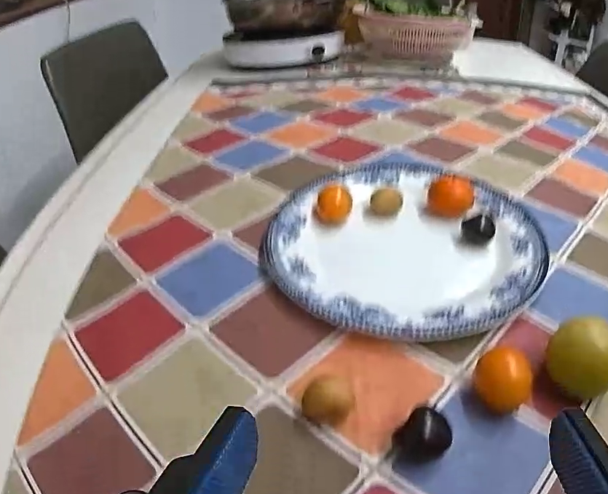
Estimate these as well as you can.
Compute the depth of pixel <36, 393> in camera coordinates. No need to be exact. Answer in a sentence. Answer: The estimated depth of pixel <36, 393> from the camera is 10 in.
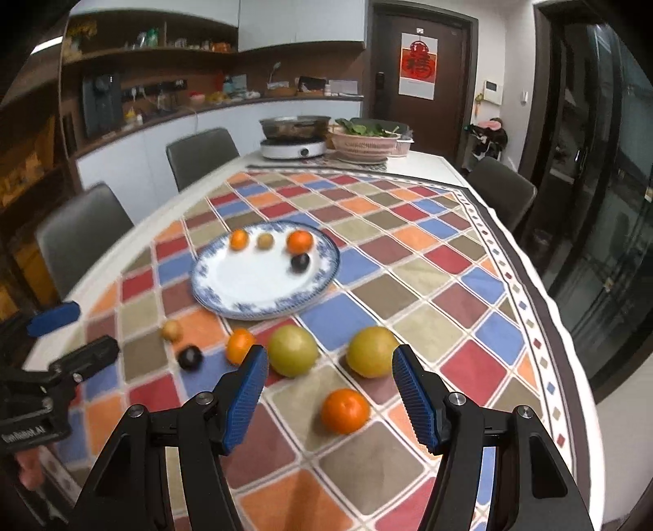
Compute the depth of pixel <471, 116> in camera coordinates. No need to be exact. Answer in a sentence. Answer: The estimated depth of pixel <471, 116> from the camera is 63 in.
